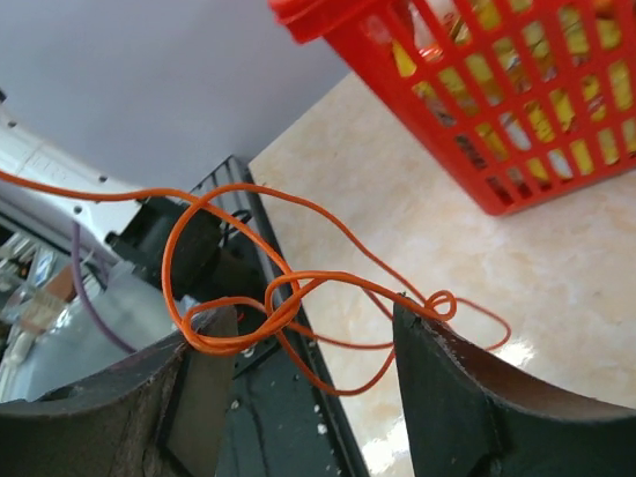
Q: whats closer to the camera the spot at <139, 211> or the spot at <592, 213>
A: spot at <592, 213>
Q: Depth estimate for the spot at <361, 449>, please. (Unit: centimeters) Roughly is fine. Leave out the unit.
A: 33
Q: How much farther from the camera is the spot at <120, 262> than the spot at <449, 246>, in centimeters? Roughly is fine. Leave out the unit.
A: 39
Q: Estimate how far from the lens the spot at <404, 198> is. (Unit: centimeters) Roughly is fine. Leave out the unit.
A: 45
